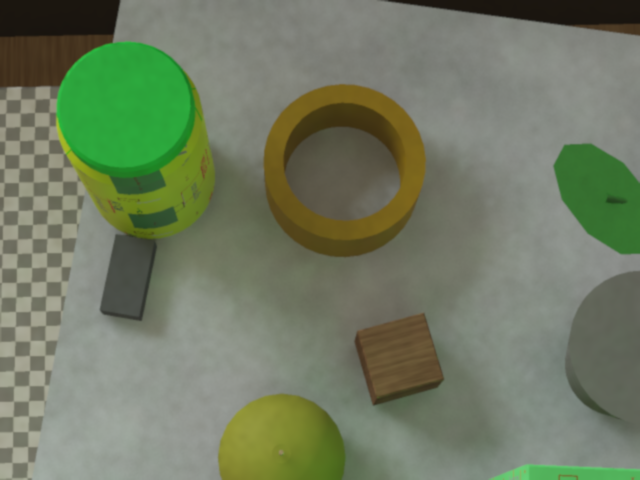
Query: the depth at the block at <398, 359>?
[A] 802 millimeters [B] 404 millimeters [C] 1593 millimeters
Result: [A] 802 millimeters
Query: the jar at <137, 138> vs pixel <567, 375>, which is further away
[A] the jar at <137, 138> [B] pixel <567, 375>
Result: [B] pixel <567, 375>
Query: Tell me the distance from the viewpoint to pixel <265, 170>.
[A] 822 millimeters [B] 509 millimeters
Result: [A] 822 millimeters
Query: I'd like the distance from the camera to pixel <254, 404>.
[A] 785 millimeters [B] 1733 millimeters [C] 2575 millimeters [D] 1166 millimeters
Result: [A] 785 millimeters
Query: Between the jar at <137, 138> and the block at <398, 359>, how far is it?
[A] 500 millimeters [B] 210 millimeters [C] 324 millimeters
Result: [B] 210 millimeters
